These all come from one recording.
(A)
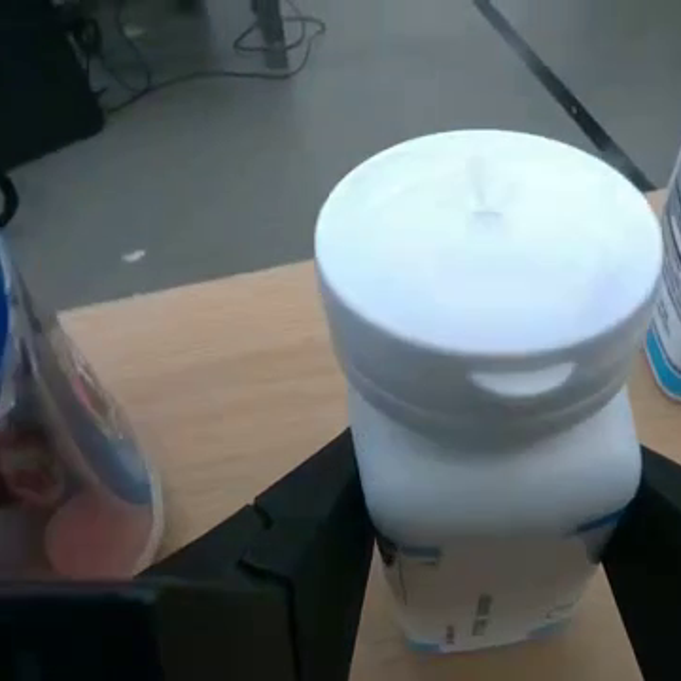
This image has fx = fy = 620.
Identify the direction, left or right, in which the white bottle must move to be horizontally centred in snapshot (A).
left
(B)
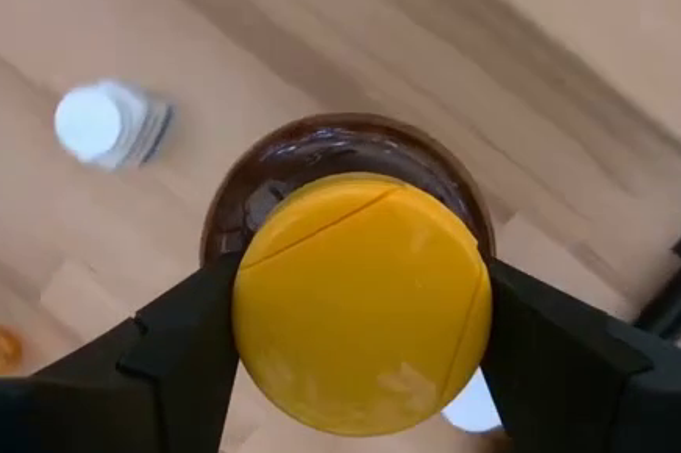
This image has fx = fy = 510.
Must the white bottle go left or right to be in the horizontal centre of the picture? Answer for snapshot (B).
right
